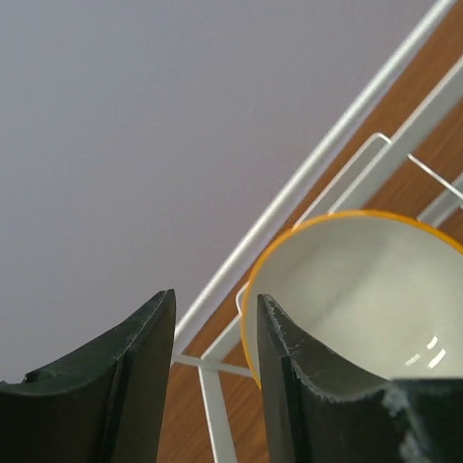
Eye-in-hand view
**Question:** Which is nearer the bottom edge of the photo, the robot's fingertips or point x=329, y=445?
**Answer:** point x=329, y=445

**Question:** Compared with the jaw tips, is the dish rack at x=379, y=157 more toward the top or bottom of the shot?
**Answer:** top

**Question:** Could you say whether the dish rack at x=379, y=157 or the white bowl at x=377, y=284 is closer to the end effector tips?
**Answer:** the white bowl

